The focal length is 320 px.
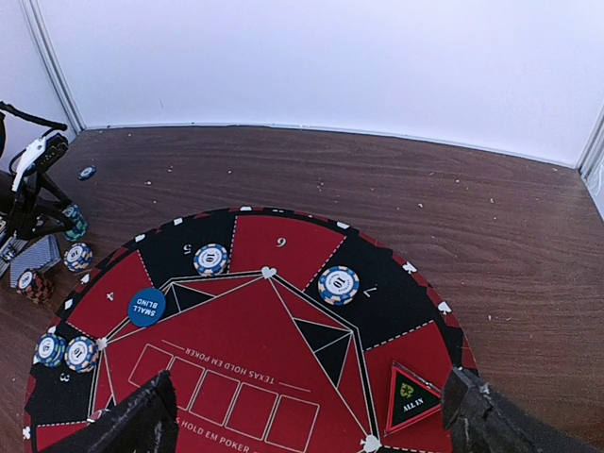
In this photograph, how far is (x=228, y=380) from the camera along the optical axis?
263 mm

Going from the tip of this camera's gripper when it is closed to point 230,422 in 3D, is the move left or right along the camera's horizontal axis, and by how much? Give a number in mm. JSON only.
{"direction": "left", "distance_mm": 68}

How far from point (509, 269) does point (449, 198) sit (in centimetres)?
13.0

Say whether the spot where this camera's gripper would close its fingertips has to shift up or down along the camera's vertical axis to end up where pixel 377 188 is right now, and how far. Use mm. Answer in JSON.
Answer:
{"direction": "up", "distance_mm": 103}

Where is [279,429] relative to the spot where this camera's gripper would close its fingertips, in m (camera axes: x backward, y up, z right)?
(-0.140, -0.119, -0.024)

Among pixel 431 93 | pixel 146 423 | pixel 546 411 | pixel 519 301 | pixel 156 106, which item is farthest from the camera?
pixel 156 106

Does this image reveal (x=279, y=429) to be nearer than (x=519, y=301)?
Yes

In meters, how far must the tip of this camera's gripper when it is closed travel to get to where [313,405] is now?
0.184

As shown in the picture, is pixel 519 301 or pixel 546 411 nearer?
pixel 546 411

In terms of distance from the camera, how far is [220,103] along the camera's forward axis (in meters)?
0.574

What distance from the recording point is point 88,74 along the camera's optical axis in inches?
22.49

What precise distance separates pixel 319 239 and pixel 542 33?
18.33 inches

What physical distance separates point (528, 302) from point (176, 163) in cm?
54.5

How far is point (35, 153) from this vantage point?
29.5cm

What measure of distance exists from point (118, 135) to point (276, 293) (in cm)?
54.2

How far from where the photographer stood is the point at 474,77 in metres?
0.427

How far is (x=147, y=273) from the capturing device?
1.147 ft

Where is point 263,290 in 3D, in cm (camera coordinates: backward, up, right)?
(-32.9, -6.9, -4.5)

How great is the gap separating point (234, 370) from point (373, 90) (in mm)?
456

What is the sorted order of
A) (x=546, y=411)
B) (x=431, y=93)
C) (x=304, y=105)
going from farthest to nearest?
(x=304, y=105)
(x=431, y=93)
(x=546, y=411)

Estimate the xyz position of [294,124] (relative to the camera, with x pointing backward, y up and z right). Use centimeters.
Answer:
(-56.4, 18.2, -2.1)

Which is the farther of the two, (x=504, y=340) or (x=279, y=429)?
(x=504, y=340)

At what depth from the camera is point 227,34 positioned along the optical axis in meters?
0.471

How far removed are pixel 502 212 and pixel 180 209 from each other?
17.57 inches

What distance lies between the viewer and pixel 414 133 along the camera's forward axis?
524 millimetres

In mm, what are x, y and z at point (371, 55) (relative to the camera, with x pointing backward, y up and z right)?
(-450, 265, 102)

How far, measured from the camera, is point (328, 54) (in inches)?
18.32
